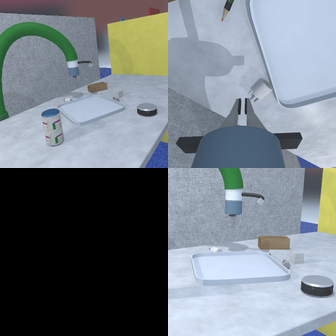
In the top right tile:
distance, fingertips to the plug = 99 millimeters.
